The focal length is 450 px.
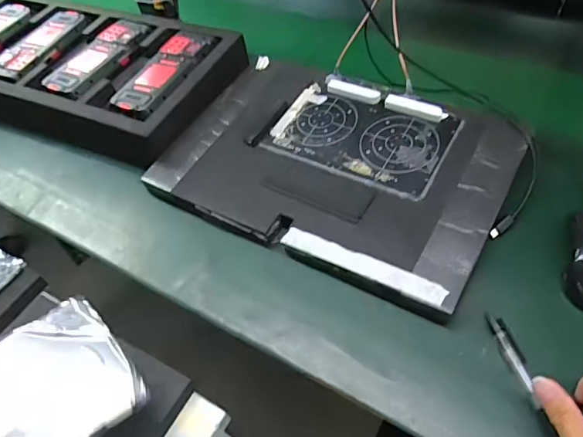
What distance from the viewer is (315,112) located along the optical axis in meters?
0.571

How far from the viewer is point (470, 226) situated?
1.460ft

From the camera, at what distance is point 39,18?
74.1cm

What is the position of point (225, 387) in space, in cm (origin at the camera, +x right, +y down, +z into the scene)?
(-16.3, 42.5, 116.0)

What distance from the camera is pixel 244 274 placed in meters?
0.491

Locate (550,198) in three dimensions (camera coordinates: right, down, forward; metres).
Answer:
(0.271, -0.021, 0.455)

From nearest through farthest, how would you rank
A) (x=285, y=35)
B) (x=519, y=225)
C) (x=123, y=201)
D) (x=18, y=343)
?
(x=519, y=225) < (x=18, y=343) < (x=123, y=201) < (x=285, y=35)

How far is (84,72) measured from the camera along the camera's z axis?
638 mm

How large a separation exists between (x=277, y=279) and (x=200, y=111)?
0.255 m

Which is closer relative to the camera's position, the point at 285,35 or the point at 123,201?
the point at 123,201

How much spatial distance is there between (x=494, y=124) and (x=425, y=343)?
0.266 m

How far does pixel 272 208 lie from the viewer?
0.495m

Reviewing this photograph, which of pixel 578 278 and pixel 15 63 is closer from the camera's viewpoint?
pixel 578 278

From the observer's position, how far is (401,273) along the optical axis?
16.91 inches

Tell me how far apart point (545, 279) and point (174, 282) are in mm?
380

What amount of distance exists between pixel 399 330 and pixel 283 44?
90.5 cm

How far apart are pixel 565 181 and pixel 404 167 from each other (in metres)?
0.173

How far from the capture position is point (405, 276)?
1.404ft

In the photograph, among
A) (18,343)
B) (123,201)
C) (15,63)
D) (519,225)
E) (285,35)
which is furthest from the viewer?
(285,35)

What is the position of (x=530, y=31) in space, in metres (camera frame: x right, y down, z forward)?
(0.460, -0.362, 0.843)

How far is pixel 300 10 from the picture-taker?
1.097 meters

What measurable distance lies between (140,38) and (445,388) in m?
0.602

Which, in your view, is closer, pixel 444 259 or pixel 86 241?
pixel 444 259
